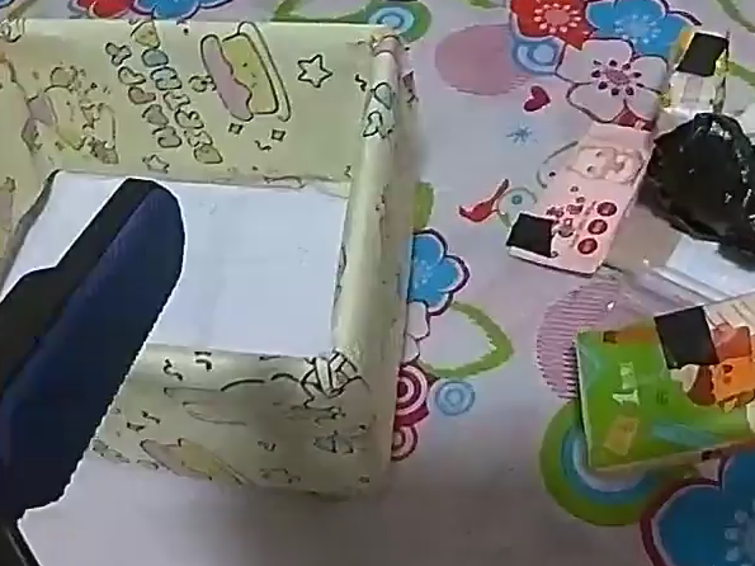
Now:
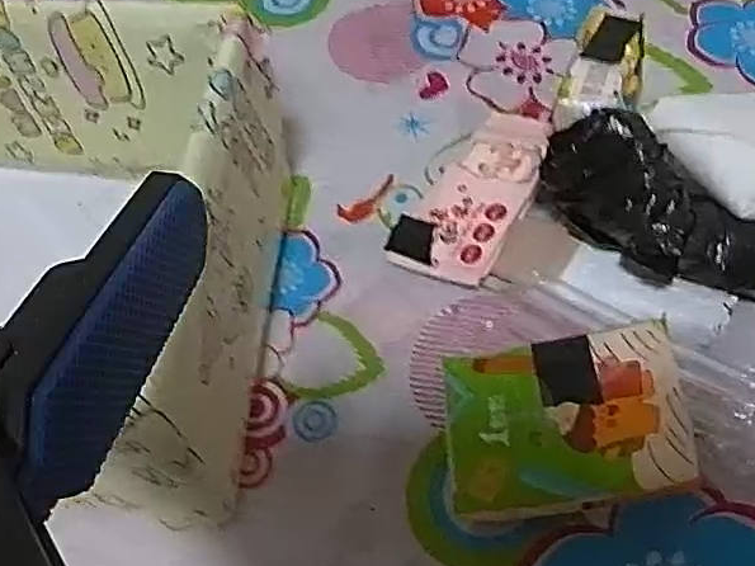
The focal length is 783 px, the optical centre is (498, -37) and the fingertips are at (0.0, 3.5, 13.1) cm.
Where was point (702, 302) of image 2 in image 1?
out of view
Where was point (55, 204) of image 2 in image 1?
[190, 212]
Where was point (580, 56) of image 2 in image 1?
[676, 70]
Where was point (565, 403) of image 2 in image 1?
[686, 366]
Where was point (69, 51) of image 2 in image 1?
[219, 68]
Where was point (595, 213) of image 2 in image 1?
[697, 207]
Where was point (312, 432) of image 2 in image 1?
[453, 407]
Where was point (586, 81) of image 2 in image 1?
[685, 92]
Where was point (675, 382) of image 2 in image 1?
out of view
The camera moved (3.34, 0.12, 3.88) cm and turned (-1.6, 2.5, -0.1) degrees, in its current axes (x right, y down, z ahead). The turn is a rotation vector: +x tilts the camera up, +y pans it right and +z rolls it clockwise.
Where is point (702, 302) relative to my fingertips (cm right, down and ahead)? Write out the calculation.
Match in image 1: out of view, so can't triangulate
Depth: about 25.2 cm
Right of the camera: about 7.2 cm
Down from the camera: about 12.0 cm
Offset = (right, down, depth) - fingertips = (7.2, 12.0, 25.2) - (0.0, 3.5, 13.1) = (7.2, 8.5, 12.1) cm
Would the fingertips close on that exact spot? no
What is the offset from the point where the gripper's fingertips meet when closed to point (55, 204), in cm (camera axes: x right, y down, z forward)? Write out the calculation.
Match in image 1: (190, 212)
Lens distortion: too large to triangulate
Depth: about 27.9 cm
Right of the camera: about -18.6 cm
Down from the camera: about 10.1 cm
Offset = (right, down, depth) - fingertips = (-18.6, 10.1, 27.9) - (0.0, 3.5, 13.1) = (-18.6, 6.6, 14.8) cm
Would the fingertips close on that exact spot? no
